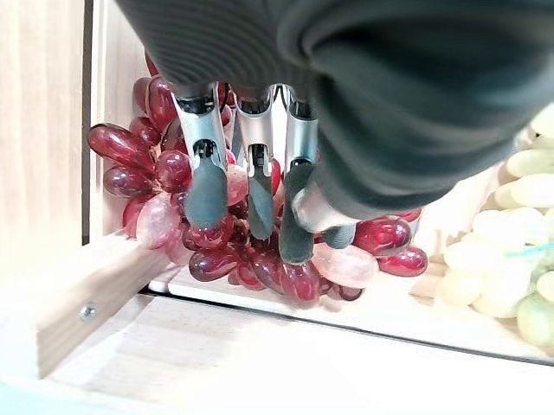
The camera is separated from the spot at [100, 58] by 5.5 in.
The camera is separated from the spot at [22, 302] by 3.9 in.
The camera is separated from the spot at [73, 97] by 5.1 in.
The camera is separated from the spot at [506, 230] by 6.5 in.
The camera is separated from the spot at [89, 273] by 4.7 in.
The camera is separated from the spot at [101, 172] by 6.0 in.
